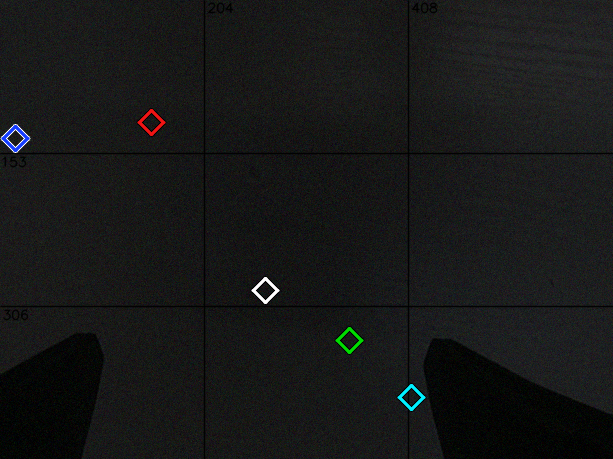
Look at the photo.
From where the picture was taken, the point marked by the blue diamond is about 26.6 cm away.
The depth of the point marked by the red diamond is 25.4 cm.
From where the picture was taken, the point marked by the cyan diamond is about 27.6 cm away.
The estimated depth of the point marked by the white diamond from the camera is 27.0 cm.
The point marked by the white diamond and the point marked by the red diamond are 9.3 cm apart.
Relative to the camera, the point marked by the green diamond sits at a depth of 27.2 cm.
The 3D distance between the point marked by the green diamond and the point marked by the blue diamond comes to 18.6 cm.
